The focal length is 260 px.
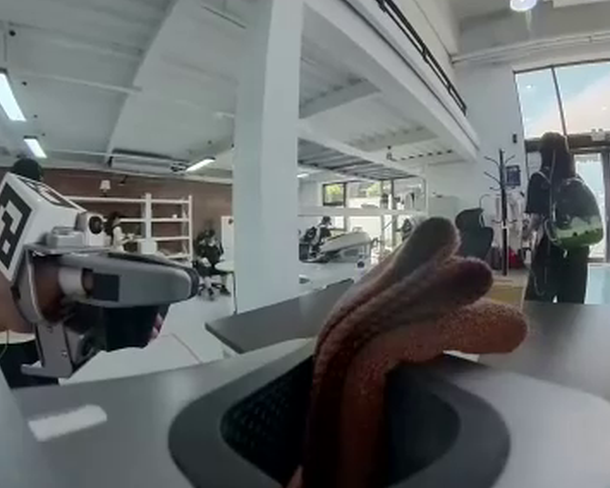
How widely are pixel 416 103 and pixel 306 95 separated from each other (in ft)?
4.577

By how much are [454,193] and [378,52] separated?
4.486 metres

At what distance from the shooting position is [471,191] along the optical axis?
4.938m

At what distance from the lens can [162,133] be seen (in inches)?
150.29

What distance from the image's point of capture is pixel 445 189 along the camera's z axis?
5349mm

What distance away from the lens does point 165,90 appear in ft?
8.310

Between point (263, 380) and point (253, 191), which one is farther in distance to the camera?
point (253, 191)

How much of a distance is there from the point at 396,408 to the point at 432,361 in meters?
0.023

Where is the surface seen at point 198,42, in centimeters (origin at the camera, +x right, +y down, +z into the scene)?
(-98.5, -167.0, 179.4)

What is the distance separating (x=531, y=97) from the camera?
3782 mm

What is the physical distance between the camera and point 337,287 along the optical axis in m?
1.209

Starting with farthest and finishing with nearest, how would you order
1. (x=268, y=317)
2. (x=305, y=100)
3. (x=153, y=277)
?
(x=305, y=100), (x=268, y=317), (x=153, y=277)

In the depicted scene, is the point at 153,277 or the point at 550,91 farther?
the point at 550,91

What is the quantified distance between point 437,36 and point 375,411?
6.435m

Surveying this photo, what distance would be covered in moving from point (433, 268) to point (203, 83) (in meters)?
3.189

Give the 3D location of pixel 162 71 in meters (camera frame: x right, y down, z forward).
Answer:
(-1.509, -1.664, 2.169)

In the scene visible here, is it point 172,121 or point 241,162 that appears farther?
point 172,121

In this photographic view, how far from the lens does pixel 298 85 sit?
120.8cm

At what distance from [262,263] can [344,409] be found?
3.586 feet

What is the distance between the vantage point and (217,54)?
199.5 cm

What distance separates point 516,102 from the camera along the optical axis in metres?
3.976

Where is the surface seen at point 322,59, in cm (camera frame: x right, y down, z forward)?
(11.5, -185.1, 222.0)

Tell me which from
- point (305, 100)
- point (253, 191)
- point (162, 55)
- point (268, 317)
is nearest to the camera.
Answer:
point (268, 317)
